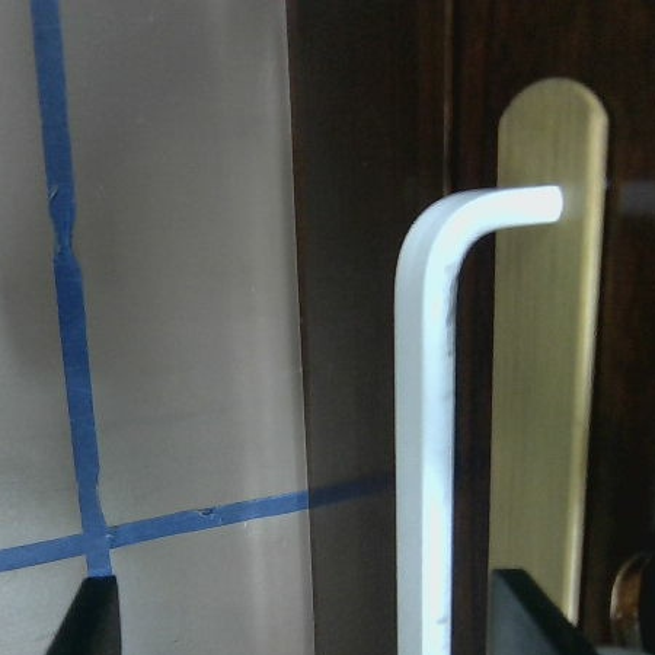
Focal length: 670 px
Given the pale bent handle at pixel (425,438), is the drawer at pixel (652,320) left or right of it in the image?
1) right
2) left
1
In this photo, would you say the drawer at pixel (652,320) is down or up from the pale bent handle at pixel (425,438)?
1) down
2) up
2
